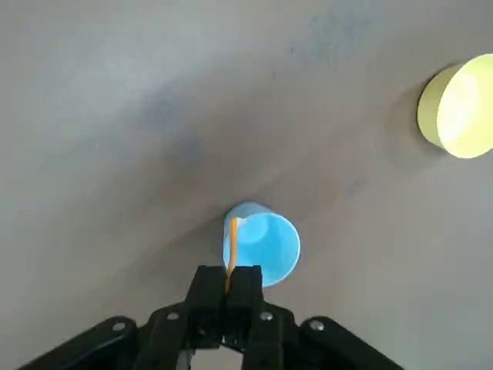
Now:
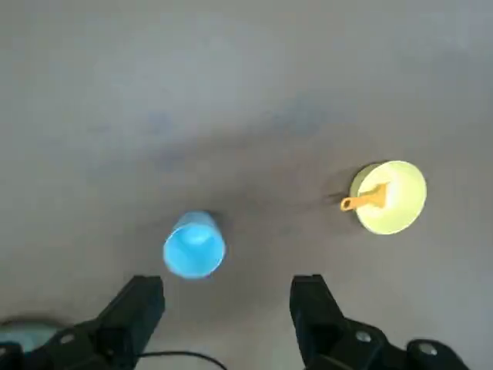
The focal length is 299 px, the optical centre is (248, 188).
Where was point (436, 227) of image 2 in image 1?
out of view
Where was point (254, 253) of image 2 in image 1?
[325, 226]
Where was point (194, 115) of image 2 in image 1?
[203, 80]
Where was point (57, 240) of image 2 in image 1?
[92, 292]
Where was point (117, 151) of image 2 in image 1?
[122, 161]
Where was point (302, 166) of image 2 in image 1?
[356, 102]
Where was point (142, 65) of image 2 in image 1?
[111, 33]
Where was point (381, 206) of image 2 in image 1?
[463, 120]
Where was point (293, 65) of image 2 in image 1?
out of view
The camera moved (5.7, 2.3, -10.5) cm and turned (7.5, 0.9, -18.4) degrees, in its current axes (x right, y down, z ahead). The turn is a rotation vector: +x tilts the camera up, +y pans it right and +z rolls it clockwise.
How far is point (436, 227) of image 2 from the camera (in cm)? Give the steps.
Match in image 1: out of view, so can't triangulate
Depth ≈ 54.0 cm
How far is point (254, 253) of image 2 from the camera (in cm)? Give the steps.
Match in image 1: (325, 226)
Lens distortion: small
With the camera's turn undone = (325, 226) rotated by (-7.5, -0.9, 18.4) degrees = (300, 288)
Disparity in x = 300 − 254 = 46 px
Pixels from centre = 300 − 248 = 52 px
Depth = (focal length × move right − pixels from centre × move ahead) ÷ disparity = (299 × 5.7 − 52 × (-10.5)) ÷ 46 = (1704.3 − (-546)) ÷ 46 = 2250.3 ÷ 46 = 48.9 cm
